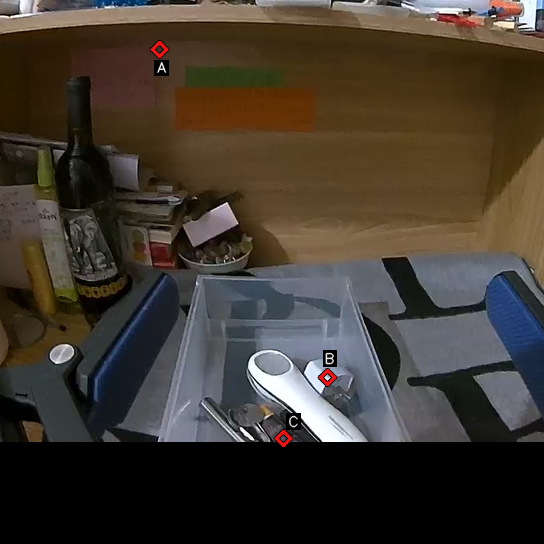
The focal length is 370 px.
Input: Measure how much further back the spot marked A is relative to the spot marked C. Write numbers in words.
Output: eight inches
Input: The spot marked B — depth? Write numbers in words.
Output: twelve inches
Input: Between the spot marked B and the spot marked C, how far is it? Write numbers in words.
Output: three inches
